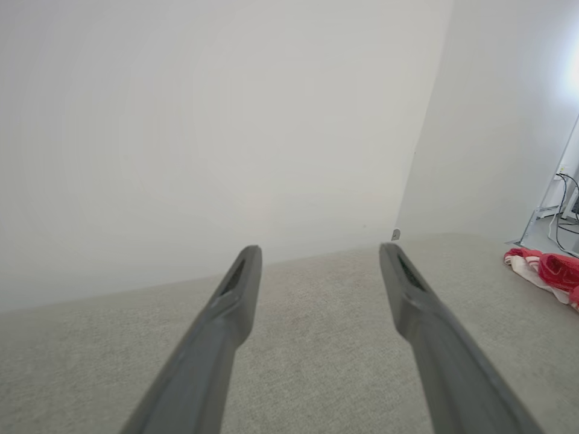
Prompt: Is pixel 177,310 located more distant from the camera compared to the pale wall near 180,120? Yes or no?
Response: no

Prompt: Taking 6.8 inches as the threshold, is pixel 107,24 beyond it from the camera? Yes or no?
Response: yes

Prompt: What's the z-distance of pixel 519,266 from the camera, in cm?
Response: Estimated at 39.6 centimeters.

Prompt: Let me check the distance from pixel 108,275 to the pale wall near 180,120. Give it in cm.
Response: The distance is about 24.7 centimeters.

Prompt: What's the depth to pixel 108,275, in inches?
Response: 18.0 inches or so.

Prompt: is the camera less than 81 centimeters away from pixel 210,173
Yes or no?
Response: yes

